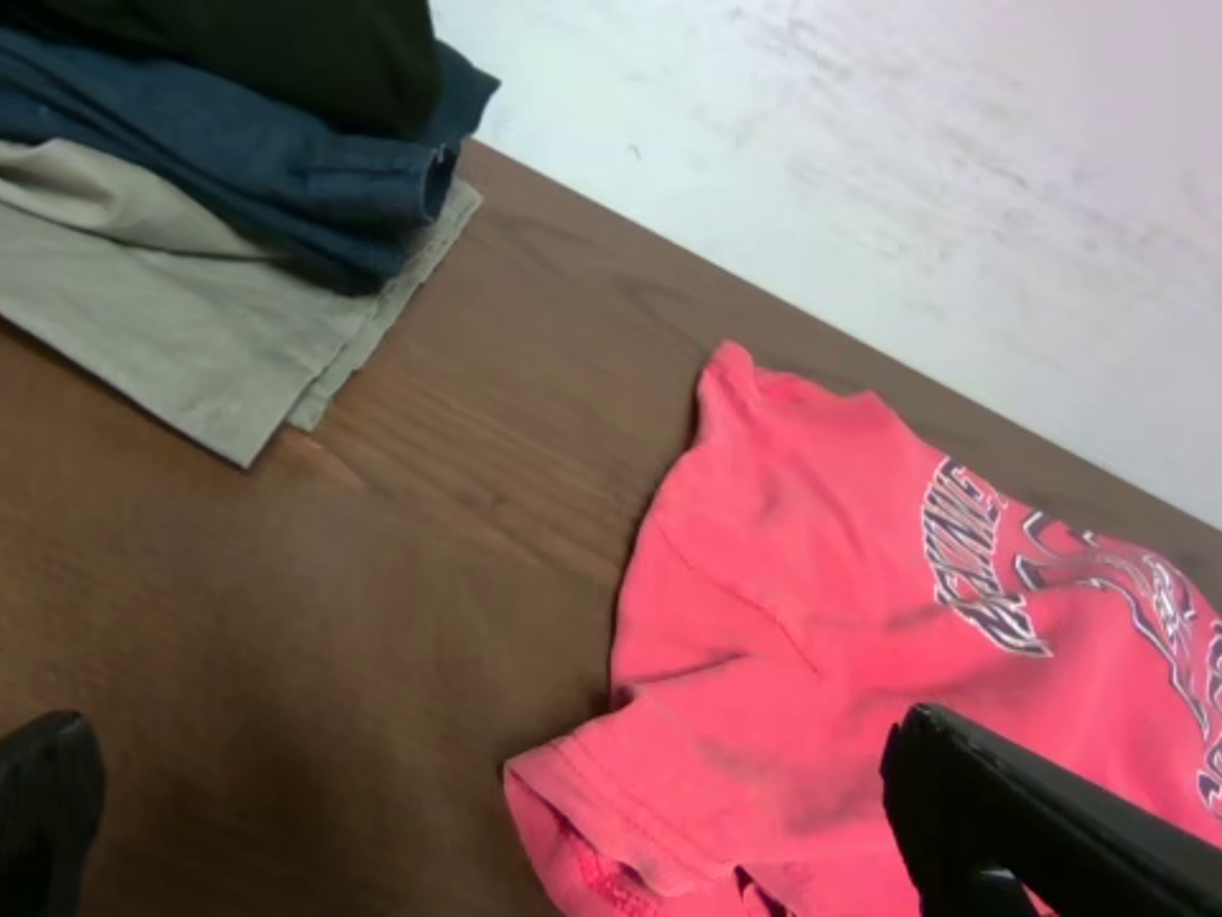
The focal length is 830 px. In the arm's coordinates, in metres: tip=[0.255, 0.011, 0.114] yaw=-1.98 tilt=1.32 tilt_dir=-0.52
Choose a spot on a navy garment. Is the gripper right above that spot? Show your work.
Navy garment: at (324, 192)
Where the gripper would land: below the image
Gap right in the image ≈ -0.041 m
Gap up in the image ≈ 0.238 m
Image right, in the arm's axes = (cos(yaw), sin(yaw)) = (cos(-1.98), sin(-1.98)) = (-0.398, -0.917)
Image up, in the arm's axes = (-sin(yaw), cos(yaw)) = (0.917, -0.398)
Move = gap right × image right + gap up × image up = -0.041 × (-0.398, -0.917) + 0.238 × (0.917, -0.398) = (0.235, -0.057) m
Goal = tip + move = (0.255, 0.011) + (0.235, -0.057) = (0.490, -0.046) m
Distance to move = √(0.235² + (-0.057)²) = 0.242 m
Lined up (within 0.02 m)? 0.242 ≥ 0.02, so no
